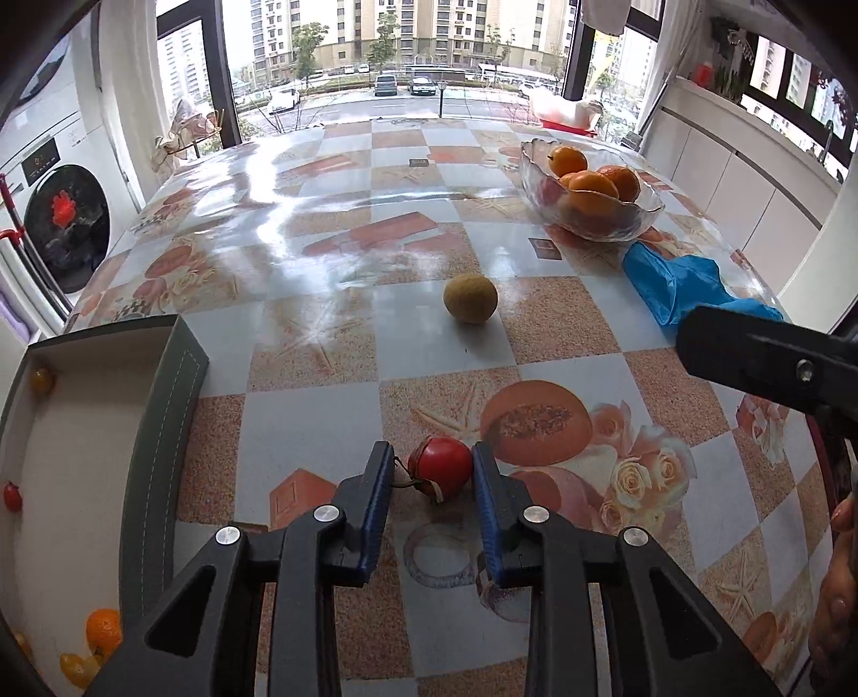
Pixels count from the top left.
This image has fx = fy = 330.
[request] I'd like to know the width of the yellow fruit at x=469, y=294. In mm, please.
[reply] 26 mm
[request] Using depth, how far is the yellow fruit at x=469, y=294 from the brown round fruit at x=627, y=182, in mm?
[reply] 168 mm
[request] Give me the depth of the yellow fruit at x=469, y=294. In mm, please.
[reply] 154 mm
[request] Along the viewing direction, how far away is the orange at x=564, y=161, in mm?
[reply] 230 mm
